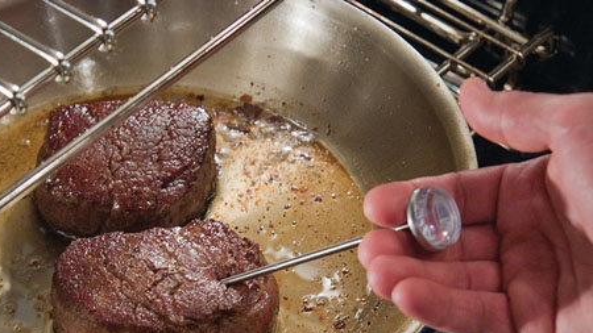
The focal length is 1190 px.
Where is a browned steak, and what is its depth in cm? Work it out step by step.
Pixel: (161, 302)
Opposite edges: (53, 304), (277, 296)
Span in pixels = √((277 - 53)² + (304 - 296)²) = 224 px
Actual span ≈ 9.6 cm
Depth = focal length · actual span / span in pixels = 1190 · 9.6 / 224 = 51.0 cm
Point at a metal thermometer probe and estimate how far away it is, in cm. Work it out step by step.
Pixel: (419, 221)
Opposite edges: (222, 282), (456, 211)
Span in pixels = √((456 - 222)² + (282 - 211)²) = 245 px
Actual span ≈ 9.8 cm
Depth = focal length · actual span / span in pixels = 1190 · 9.8 / 245 = 47.6 cm
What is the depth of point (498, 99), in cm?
48.4
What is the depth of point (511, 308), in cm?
47.1
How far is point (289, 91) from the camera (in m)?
0.627
